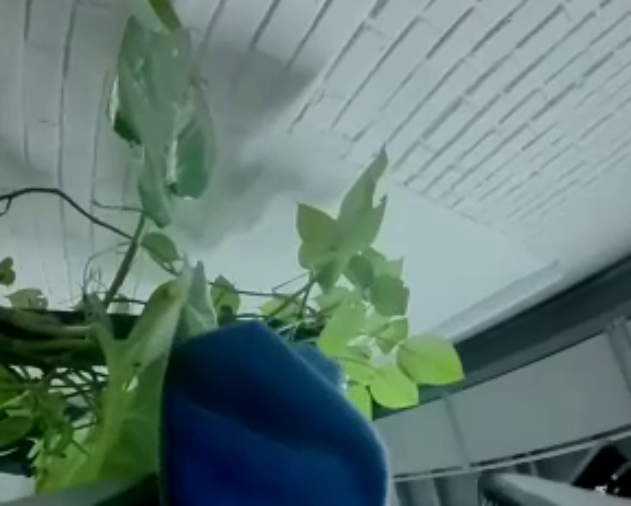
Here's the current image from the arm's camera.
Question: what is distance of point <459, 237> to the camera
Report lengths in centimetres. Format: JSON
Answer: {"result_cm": 110.4}

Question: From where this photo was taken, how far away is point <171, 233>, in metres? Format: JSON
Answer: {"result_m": 0.812}

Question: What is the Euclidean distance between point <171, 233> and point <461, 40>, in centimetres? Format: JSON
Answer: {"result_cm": 75.3}

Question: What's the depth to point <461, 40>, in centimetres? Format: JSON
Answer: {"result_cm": 54.2}

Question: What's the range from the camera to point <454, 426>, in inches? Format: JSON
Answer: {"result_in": 83.6}

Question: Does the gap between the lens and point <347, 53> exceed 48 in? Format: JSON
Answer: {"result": false}

